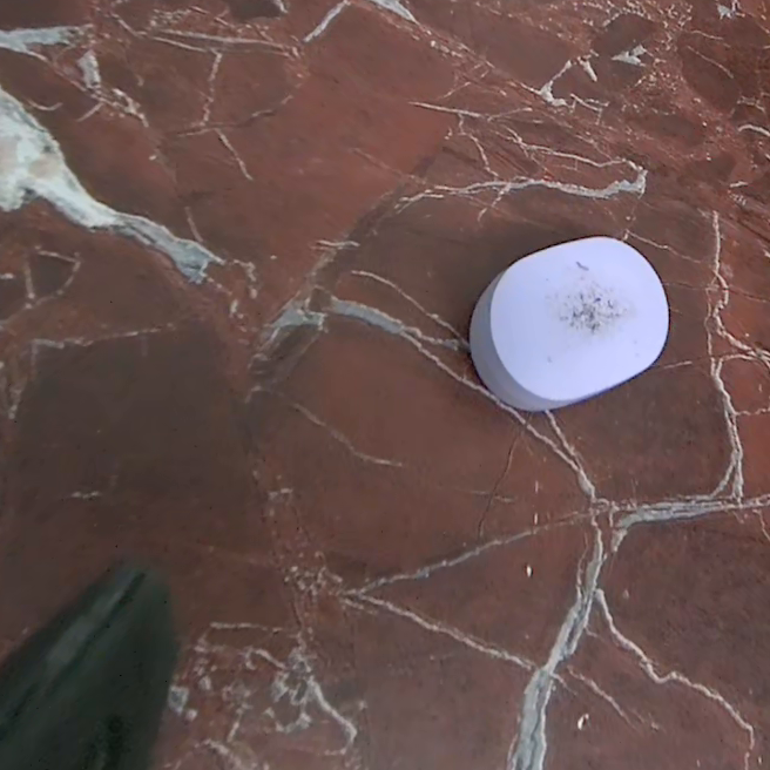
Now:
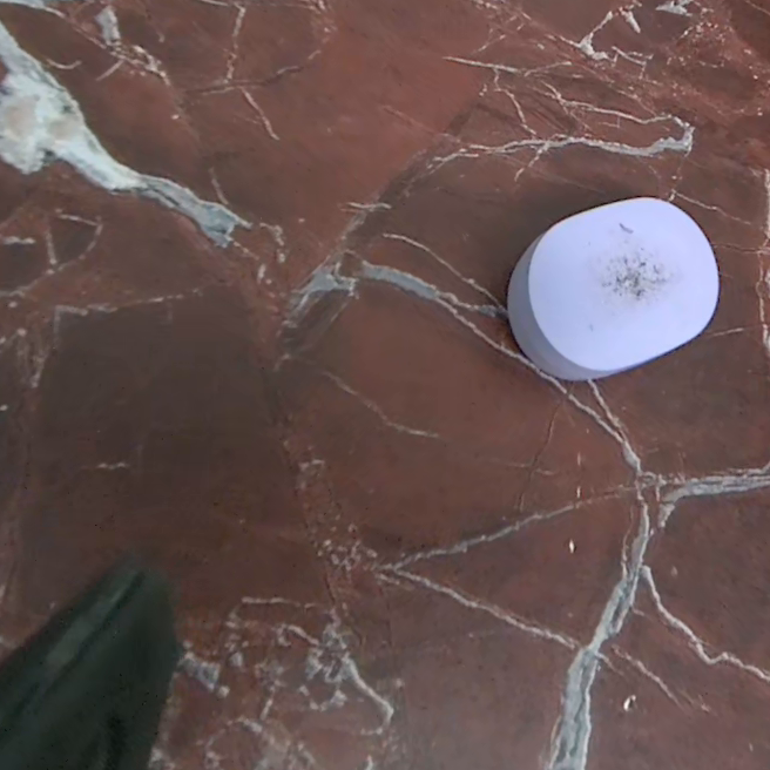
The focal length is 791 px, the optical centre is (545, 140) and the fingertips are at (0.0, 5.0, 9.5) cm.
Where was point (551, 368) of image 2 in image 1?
[510, 399]
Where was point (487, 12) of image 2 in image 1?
[453, 60]
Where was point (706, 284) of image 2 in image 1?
[657, 319]
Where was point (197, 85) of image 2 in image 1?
[175, 127]
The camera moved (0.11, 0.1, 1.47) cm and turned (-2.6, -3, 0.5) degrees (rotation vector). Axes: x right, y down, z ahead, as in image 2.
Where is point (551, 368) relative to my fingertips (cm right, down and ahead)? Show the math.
Match in image 1: (510, 399)
Lens distortion: small
Corrected for the turn = (510, 399) rotated by (2.6, 3, -0.5) degrees = (554, 360)
Disparity in y = 360 - 368 = -8 px, too small to triangulate
Depth by eye ~ 20.9 cm
Right of the camera ~ 0.1 cm
Down from the camera ~ 5.7 cm
Offset = (right, down, depth) - fingertips = (0.1, 5.7, 20.9) - (0.0, 5.0, 9.5) = (0.1, 0.7, 11.4) cm
Is that point where the fingertips would close? no
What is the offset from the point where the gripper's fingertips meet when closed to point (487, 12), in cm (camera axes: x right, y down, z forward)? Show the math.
Match in image 1: (453, 60)
Lens distortion: small, but non-square pixels can throw off triangulation
Depth by eye ~ 25.9 cm
Right of the camera ~ -1.9 cm
Down from the camera ~ -3.9 cm
Offset = (right, down, depth) - fingertips = (-1.9, -3.9, 25.9) - (0.0, 5.0, 9.5) = (-1.9, -8.9, 16.4) cm
Is that point where the fingertips would close? no
